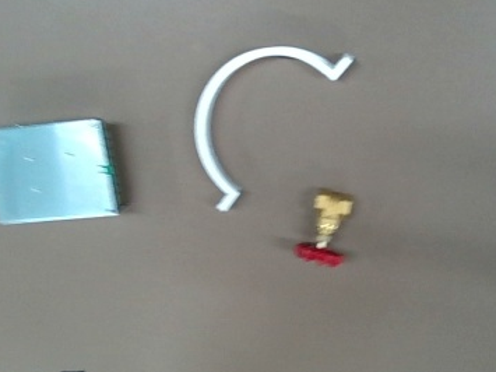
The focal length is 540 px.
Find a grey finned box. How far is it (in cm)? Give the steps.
Location: (48, 171)
Edges: (42, 123), (52, 220)
Size in the image = sqrt((52 - 42)^2 + (220 - 123)^2) = 98 px
Physical size: about 10.0 cm
Distance = focal length * physical size / size in the image = 540 * 10.0 / 98 = 55.1 cm
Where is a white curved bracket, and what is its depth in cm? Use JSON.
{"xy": [334, 72], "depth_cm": 51.2}
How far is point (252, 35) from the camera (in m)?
0.529
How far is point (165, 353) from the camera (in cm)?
63.3
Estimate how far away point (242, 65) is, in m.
0.529
